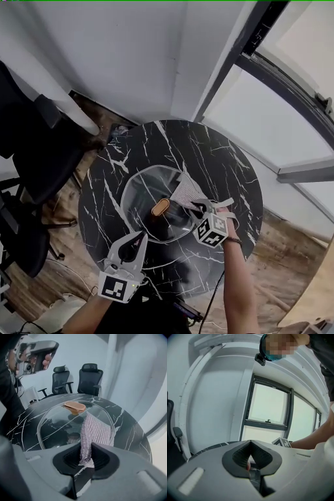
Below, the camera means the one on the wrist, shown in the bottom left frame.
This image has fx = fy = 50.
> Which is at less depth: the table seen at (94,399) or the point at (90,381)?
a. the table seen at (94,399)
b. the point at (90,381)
a
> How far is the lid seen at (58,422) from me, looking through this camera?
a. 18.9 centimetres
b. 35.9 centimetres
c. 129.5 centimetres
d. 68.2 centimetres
a
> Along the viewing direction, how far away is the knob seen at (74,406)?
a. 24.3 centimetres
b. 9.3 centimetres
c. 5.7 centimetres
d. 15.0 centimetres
d
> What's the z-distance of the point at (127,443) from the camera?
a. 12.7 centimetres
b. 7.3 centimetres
a
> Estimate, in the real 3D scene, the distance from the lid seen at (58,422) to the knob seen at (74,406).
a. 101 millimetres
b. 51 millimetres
a
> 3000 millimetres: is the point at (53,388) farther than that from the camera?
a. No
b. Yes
a
